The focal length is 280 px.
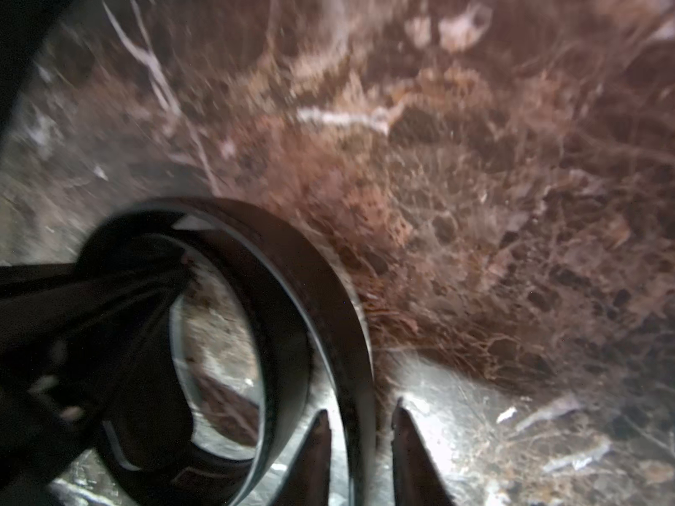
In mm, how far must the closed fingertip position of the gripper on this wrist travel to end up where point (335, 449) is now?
55

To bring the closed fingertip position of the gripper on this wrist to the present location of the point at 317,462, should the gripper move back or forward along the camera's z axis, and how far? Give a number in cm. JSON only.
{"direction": "back", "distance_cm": 2.2}

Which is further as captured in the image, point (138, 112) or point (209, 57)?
point (138, 112)

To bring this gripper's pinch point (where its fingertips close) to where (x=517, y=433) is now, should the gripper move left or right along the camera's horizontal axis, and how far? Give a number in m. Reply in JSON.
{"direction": "right", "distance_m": 0.060}

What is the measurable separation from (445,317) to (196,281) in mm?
132

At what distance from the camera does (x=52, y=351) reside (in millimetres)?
110

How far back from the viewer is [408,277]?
11.4cm

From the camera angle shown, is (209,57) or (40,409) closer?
(40,409)

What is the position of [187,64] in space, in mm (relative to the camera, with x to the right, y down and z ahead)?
(-75, -89, 152)

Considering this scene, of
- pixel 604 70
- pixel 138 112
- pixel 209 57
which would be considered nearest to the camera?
pixel 604 70

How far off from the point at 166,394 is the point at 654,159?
9.08 inches

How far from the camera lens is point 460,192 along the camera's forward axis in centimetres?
10.3

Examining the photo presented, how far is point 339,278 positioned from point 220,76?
10.9 cm

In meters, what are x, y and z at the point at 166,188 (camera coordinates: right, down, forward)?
(-0.095, -0.033, 0.167)

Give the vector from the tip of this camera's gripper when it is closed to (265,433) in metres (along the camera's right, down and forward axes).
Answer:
(-0.035, 0.012, 0.017)

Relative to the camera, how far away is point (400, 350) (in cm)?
11.7

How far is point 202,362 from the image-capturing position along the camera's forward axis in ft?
0.547

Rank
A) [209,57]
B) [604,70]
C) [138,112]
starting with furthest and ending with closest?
1. [138,112]
2. [209,57]
3. [604,70]

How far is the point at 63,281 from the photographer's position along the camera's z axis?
121mm

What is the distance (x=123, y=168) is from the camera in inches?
7.14

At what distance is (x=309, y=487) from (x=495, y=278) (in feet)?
0.277

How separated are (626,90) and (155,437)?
0.237m

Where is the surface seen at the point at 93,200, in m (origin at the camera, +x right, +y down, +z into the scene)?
(-0.156, -0.031, 0.197)

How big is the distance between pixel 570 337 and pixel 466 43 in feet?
0.336

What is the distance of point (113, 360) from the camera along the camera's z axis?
0.128 meters

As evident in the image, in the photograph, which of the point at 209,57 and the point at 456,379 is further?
the point at 209,57

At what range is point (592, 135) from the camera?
0.085m
